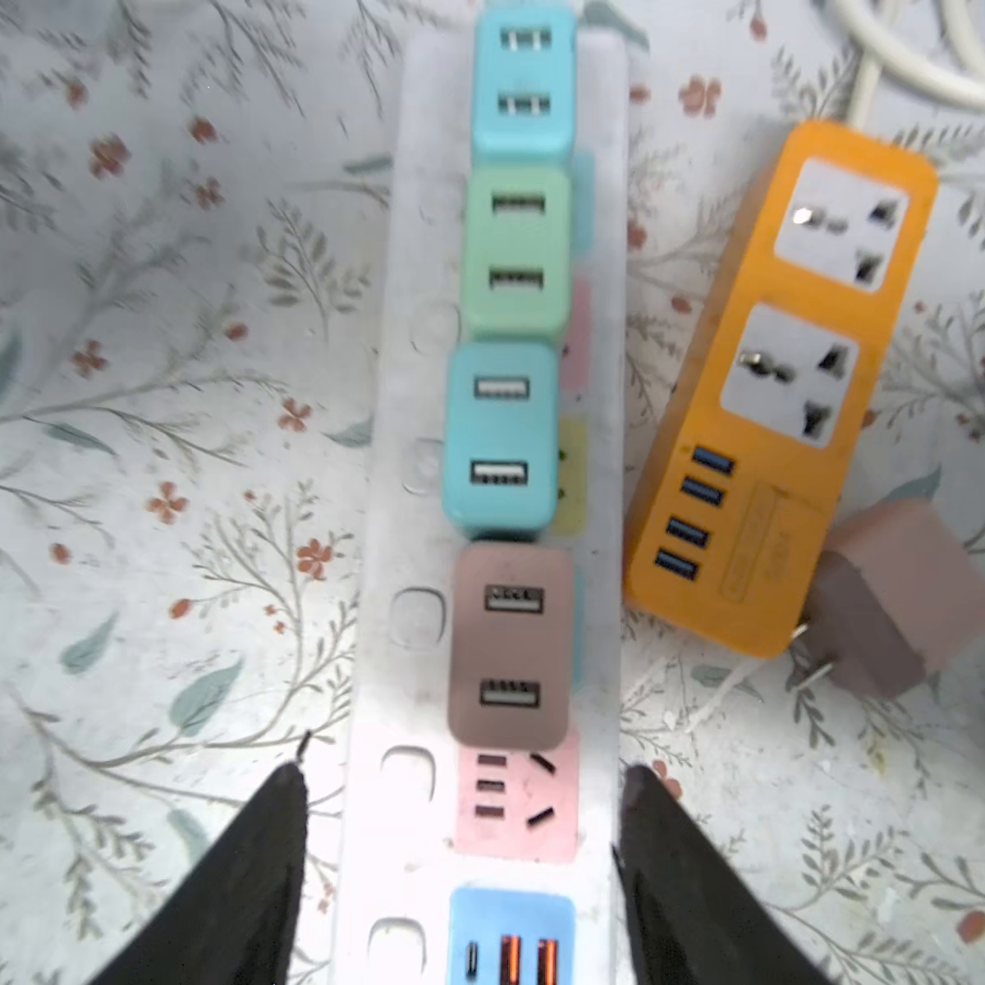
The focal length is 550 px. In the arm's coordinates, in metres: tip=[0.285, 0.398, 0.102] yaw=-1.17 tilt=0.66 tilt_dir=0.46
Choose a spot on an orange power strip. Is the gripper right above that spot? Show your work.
Orange power strip: at (780, 385)
Where the gripper would land: (476, 765)
Gap right in the image ≈ 0.090 m
Gap up in the image ≈ 0.092 m
Image right, in the arm's axes = (cos(yaw), sin(yaw)) = (cos(-1.17), sin(-1.17)) = (0.390, -0.921)
Image up, in the arm's axes = (-sin(yaw), cos(yaw)) = (0.921, 0.390)
Move = gap right · image right + gap up · image up = 0.090 · (0.390, -0.921) + 0.092 · (0.921, 0.390) = (0.120, -0.047) m
New position = tip + move = (0.285, 0.398) + (0.120, -0.047) = (0.405, 0.351) m
Length of the move = √(0.120² + (-0.047)²) = 0.129 m
Lined up (within 0.02 m)? 0.129 ≥ 0.02, so no
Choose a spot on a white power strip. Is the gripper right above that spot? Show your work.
White power strip: at (407, 682)
Where the gripper would land: (476, 765)
Gap right in the image ≈ -0.022 m
Gap up in the image ≈ 0.009 m
Image right, in the arm's axes = (cos(yaw), sin(yaw)) = (cos(-1.17), sin(-1.17)) = (0.390, -0.921)
Image up, in the arm's axes = (-sin(yaw), cos(yaw)) = (0.921, 0.390)
Move = gap right · image right + gap up · image up = -0.022 · (0.390, -0.921) + 0.009 · (0.921, 0.390) = (0.000, 0.024) m
New position = tip + move = (0.285, 0.398) + (0.000, 0.024) = (0.285, 0.422) m
Length of the move = √(0.000² + 0.024²) = 0.024 m
Lined up (within 0.02 m)? 0.024 ≥ 0.02, so no
